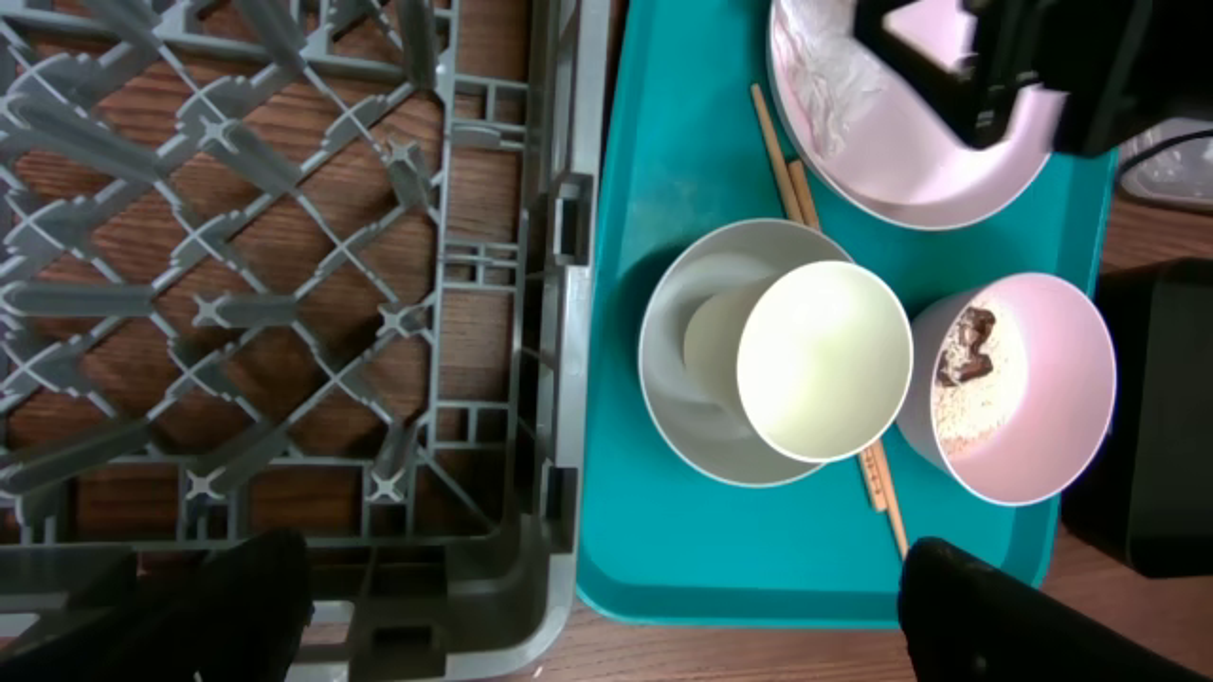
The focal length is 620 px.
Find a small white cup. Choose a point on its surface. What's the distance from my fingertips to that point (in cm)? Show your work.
Where the fingertips would meet: at (601, 560), depth ≈ 9.5 cm
Small white cup: at (798, 341), depth ≈ 23.3 cm
Ahead = object depth - fingertip depth = 23.3 - 9.5 = 13.8 cm
Right of the fingertips ≈ 7.3 cm
Down from the fingertips ≈ -3.4 cm
Distance = sqrt(ahead^2 + right^2 + down^2) = sqrt(13.8^2 + 7.3^2 + (-3.4)^2) = 16.0 cm
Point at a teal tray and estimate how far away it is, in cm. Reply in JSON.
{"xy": [709, 552], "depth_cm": 32.5}
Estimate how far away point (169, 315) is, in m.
0.256
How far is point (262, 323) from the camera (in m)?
0.230
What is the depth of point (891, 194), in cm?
32.8
